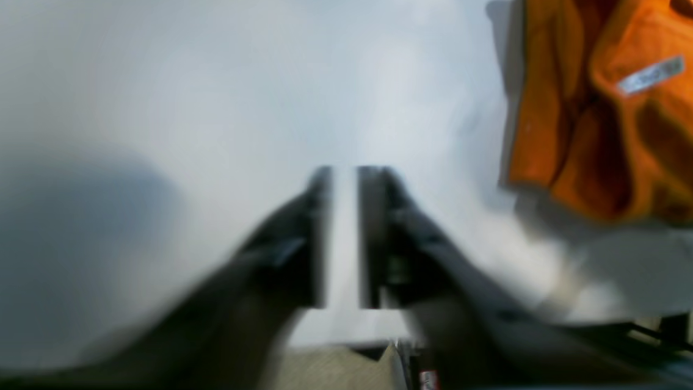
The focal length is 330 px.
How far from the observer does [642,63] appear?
191 millimetres

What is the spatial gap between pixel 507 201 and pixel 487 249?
35mm

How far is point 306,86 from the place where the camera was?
0.202m

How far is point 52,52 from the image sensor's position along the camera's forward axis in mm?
180

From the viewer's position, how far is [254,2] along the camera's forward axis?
19.8 centimetres

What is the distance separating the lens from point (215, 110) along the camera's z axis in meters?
0.192

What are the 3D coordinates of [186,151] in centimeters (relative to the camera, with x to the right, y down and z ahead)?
(-9.0, -2.5, 18.9)

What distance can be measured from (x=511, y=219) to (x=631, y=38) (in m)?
0.126

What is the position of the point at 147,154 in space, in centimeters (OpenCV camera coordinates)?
(-11.0, -2.2, 18.6)

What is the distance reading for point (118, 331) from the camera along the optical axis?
0.178m

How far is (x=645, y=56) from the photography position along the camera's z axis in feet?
0.631

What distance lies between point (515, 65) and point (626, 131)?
3.09 inches

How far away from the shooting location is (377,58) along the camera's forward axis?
0.688ft

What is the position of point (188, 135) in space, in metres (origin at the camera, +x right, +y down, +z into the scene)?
(-0.089, -0.034, 0.190)

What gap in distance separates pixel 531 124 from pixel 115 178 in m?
0.251

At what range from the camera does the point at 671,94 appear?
188mm

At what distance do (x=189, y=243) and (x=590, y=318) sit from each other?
0.888ft
